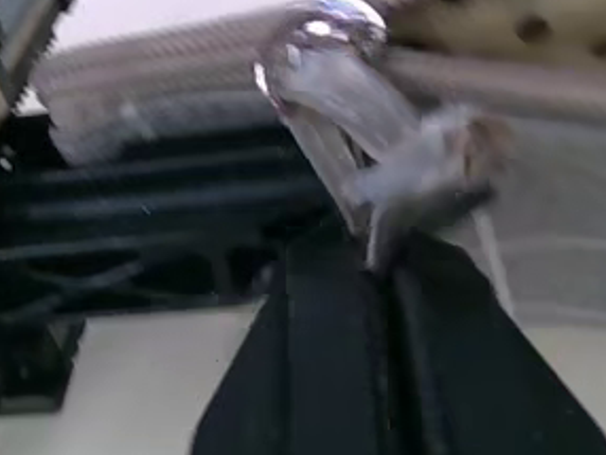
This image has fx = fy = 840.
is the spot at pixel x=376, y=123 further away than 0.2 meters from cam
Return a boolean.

False

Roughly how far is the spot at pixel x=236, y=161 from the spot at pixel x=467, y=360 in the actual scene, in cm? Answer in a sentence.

The Euclidean distance from the spot at pixel x=236, y=161 to the spot at pixel x=467, y=360 measures 5.4 centimeters.

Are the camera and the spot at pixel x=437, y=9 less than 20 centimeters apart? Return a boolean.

True

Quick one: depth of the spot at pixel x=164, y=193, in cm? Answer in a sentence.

In camera coordinates, the spot at pixel x=164, y=193 has a depth of 11.7 centimeters.

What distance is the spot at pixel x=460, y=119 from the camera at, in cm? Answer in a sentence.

The distance from the camera to the spot at pixel x=460, y=119 is 8.3 centimeters.

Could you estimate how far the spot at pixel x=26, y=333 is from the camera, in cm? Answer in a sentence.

The spot at pixel x=26, y=333 lies at roughly 13.1 centimeters from the camera.

